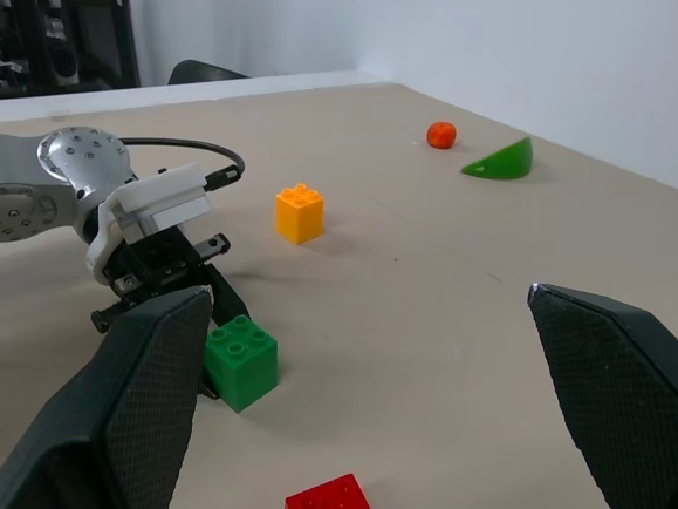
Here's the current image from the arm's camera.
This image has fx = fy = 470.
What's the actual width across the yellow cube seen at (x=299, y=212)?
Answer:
4.0 cm
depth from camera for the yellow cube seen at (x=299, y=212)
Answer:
38.0 cm
